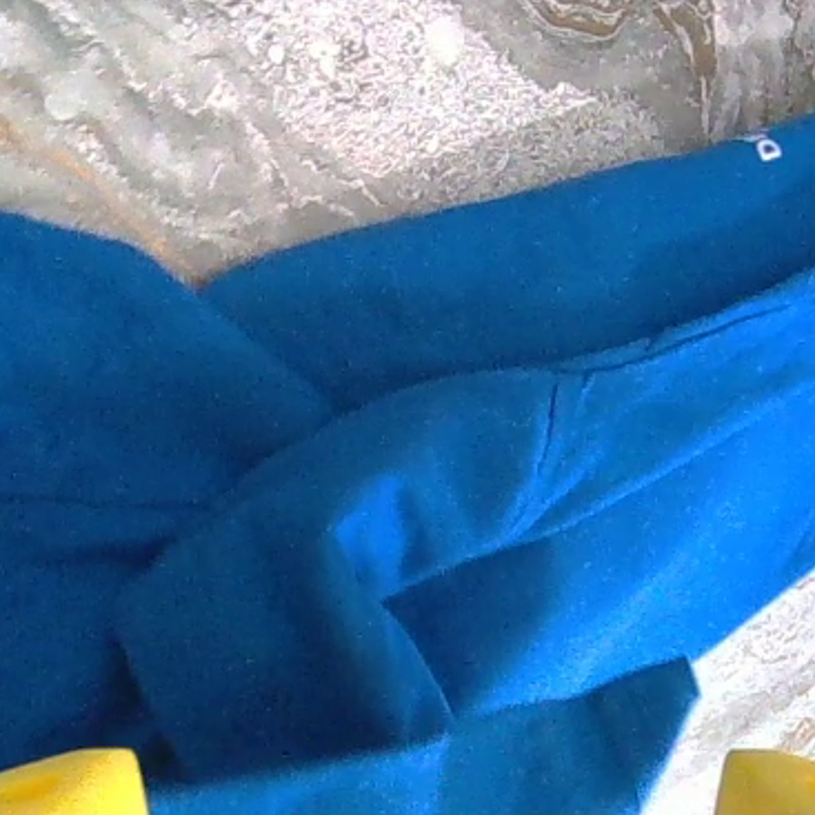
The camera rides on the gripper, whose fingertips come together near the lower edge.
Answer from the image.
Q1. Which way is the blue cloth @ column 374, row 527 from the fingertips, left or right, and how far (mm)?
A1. 10 mm left or so.

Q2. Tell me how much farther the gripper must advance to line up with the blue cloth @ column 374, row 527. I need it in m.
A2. Around 0.078 m forward.

